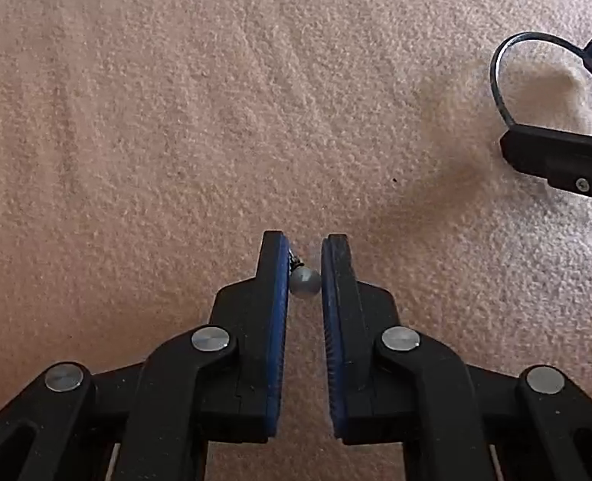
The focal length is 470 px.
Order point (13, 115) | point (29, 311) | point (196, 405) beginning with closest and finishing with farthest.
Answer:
point (196, 405) → point (29, 311) → point (13, 115)

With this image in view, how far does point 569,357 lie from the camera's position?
0.465 feet

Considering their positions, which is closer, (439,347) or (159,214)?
(439,347)

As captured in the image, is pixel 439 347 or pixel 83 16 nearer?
pixel 439 347

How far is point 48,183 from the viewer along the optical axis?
150mm

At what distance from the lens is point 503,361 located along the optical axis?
0.14 metres

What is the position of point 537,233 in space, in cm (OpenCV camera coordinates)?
(8.7, 0.1, 15.7)

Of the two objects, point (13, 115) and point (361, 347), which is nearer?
point (361, 347)

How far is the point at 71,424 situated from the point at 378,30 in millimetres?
183

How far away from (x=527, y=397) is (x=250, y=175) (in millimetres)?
114

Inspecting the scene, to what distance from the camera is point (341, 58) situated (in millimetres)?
177

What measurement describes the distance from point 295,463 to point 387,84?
0.14m

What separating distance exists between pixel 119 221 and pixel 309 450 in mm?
92

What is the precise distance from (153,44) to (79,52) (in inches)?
1.29

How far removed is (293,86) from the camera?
0.561 feet

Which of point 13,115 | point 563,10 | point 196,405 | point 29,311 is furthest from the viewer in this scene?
point 563,10

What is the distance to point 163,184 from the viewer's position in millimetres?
153

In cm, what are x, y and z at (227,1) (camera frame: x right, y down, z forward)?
(-3.0, -10.1, 18.3)

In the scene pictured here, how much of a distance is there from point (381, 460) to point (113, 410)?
0.09m

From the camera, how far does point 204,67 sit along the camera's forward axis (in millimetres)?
171

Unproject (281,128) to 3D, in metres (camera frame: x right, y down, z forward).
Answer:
(-0.005, -0.040, 0.164)

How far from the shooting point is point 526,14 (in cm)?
19.6

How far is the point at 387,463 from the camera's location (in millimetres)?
129
